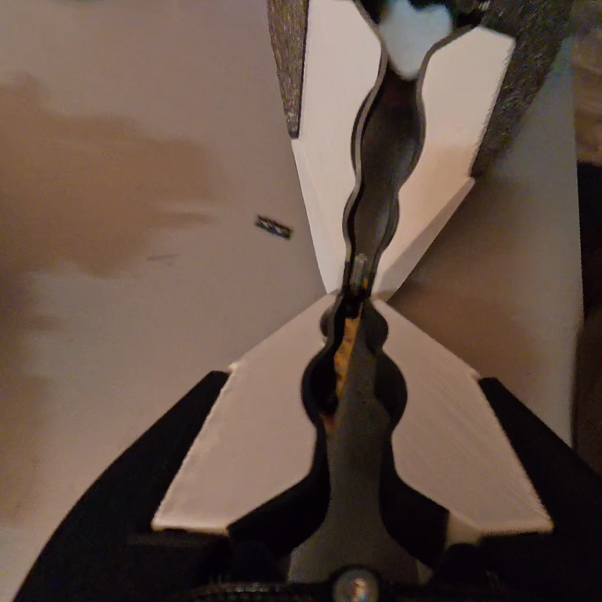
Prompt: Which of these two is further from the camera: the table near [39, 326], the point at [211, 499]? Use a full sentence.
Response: Of the table near [39, 326] and the point at [211, 499], the one sitting further away is the table near [39, 326].

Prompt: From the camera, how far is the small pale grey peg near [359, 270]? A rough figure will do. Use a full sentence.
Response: Along the camera's viewing axis, the small pale grey peg near [359, 270] is 6 inches out.

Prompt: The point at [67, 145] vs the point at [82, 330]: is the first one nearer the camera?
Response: No.

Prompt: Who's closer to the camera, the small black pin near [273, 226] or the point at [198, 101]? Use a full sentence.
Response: When the small black pin near [273, 226] and the point at [198, 101] are compared by distance to the camera, the closer is the small black pin near [273, 226].

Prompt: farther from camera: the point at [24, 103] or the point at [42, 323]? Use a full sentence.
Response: Checking the point at [24, 103] against the point at [42, 323], the farther from the camera turns out to be the point at [24, 103].

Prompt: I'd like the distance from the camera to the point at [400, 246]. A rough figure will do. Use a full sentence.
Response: Seen from the camera, the point at [400, 246] lies at a depth of 6 inches.

